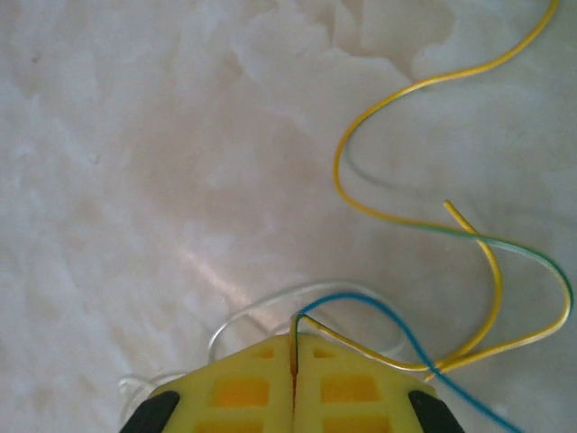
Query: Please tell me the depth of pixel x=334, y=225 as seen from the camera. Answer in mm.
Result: Estimated at 121 millimetres.
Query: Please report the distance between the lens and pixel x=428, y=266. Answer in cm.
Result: 11.2 centimetres or so.
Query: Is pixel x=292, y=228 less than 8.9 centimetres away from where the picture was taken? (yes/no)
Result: no
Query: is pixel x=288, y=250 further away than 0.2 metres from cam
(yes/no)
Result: no
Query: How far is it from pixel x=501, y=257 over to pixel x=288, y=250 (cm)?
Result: 6.7 centimetres
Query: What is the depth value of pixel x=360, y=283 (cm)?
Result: Somewhere near 11.9 centimetres.
